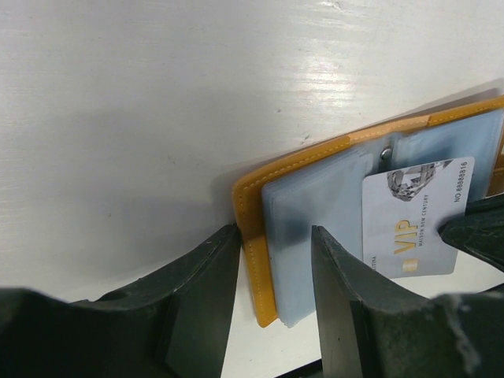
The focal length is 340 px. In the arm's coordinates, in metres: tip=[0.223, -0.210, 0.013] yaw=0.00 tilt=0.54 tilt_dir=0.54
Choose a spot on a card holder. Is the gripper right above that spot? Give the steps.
Card holder: pixel (312, 197)
Where the gripper would land: (274, 230)
Gap right in the image ≈ 0.019 m
Gap up in the image ≈ 0.012 m
Image right, in the arm's axes = (cos(yaw), sin(yaw)) = (cos(0.00), sin(0.00)) = (1.000, 0.000)
Image up, in the arm's axes = (-sin(yaw), cos(yaw)) = (0.000, 1.000)
Move = gap right · image right + gap up · image up = 0.019 · (1.000, 0.000) + 0.012 · (0.000, 1.000) = (0.019, 0.012) m
Target = tip + move = (0.223, -0.210) + (0.019, 0.012) = (0.242, -0.198) m
Length of the move = √(0.019² + 0.012²) = 0.022 m
Lined up (within 0.02 m)? 0.022 ≥ 0.02, so no
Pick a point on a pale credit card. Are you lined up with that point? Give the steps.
Pale credit card: pixel (414, 196)
Where the gripper would land: (274, 230)
Gap right in the image ≈ 0.074 m
Gap up in the image ≈ -0.001 m
Image right, in the arm's axes = (cos(yaw), sin(yaw)) = (cos(0.00), sin(0.00)) = (1.000, 0.000)
Image up, in the arm's axes = (-sin(yaw), cos(yaw)) = (0.000, 1.000)
Move = gap right · image right + gap up · image up = 0.074 · (1.000, 0.000) + (-0.001) · (0.000, 1.000) = (0.074, -0.001) m
Target = tip + move = (0.223, -0.210) + (0.074, -0.001) = (0.297, -0.211) m
Length of the move = √(0.074² + (-0.001)²) = 0.074 m
Lined up (within 0.02 m)? 0.074 ≥ 0.02, so no
